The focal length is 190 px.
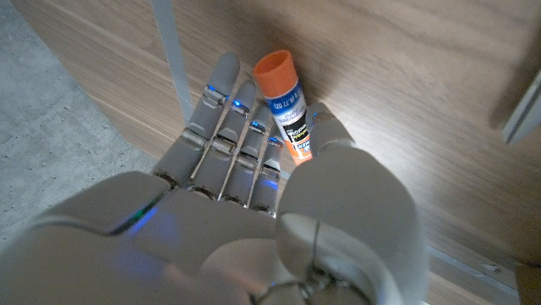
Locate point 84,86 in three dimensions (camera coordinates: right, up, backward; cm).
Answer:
(-30.6, 10.9, -31.5)

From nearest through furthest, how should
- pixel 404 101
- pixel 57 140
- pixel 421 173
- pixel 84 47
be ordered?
1. pixel 404 101
2. pixel 421 173
3. pixel 84 47
4. pixel 57 140

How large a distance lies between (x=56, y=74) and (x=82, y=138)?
0.415 ft

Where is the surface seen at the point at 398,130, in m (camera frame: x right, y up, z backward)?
(0.096, 0.018, -0.137)

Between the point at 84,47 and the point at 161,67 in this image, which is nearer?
the point at 161,67

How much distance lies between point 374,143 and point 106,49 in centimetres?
28.9

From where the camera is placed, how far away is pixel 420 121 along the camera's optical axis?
12.5 centimetres

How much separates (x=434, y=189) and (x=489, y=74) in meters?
0.106

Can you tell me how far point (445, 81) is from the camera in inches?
4.03

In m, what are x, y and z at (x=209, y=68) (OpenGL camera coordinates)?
(-0.051, 0.073, -0.166)

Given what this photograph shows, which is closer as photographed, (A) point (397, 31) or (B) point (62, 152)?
(A) point (397, 31)

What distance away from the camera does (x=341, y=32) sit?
0.344 feet

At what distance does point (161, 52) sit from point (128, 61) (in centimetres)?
6.4

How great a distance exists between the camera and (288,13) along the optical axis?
0.108m

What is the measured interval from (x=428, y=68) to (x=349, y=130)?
0.063 m

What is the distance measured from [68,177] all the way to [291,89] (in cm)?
50.2

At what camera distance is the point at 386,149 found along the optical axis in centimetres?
15.5

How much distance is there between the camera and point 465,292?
0.318 m

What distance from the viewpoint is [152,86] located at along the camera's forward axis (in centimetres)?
22.7

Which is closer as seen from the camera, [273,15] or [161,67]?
[273,15]

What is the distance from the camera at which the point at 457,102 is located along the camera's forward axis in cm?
10.8

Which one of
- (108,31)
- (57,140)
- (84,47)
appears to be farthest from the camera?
(57,140)

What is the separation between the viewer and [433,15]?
8.5cm
